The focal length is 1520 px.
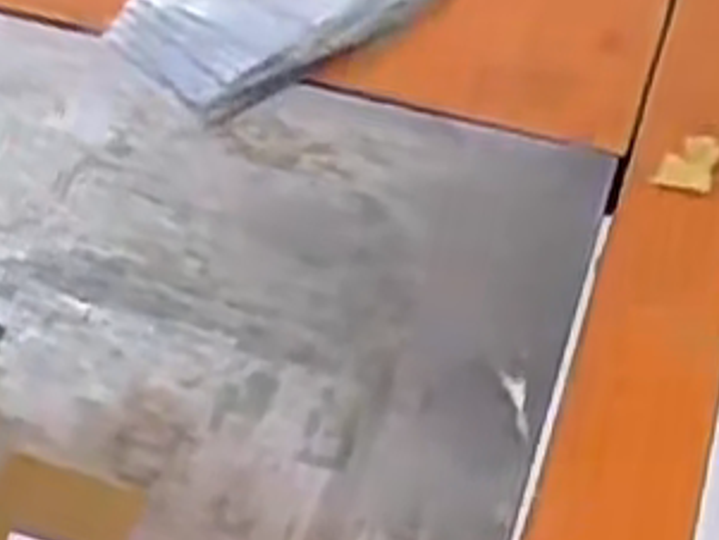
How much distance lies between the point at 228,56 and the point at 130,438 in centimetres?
18.1

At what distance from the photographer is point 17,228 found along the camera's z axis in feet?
1.814

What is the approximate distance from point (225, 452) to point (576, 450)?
0.112 meters

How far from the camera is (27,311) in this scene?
1.725 feet

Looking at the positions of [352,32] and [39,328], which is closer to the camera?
[39,328]

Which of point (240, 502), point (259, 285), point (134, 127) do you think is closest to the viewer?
point (240, 502)

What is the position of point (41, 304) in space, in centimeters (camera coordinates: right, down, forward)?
(-11.1, 1.2, 52.8)

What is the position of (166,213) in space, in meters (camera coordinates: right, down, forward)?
(-0.072, -0.021, 0.562)

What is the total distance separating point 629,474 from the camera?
48.2cm

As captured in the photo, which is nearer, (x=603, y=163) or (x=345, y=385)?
(x=345, y=385)

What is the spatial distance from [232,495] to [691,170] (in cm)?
22.8

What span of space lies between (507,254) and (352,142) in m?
0.082

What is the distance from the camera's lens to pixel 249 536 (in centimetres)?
47.1

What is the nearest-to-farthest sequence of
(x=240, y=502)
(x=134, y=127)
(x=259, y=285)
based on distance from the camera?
(x=240, y=502)
(x=259, y=285)
(x=134, y=127)

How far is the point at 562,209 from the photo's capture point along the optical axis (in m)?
0.581

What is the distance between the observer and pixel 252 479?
48.6cm

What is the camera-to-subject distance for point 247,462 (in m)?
0.489

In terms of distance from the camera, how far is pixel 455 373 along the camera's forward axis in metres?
0.512

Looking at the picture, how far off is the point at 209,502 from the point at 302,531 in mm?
34

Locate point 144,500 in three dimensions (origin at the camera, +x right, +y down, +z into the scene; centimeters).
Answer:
(-6.7, 7.2, 47.6)

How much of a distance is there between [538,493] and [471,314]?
0.071 meters

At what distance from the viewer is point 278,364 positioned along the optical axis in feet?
1.685

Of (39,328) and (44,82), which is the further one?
(44,82)
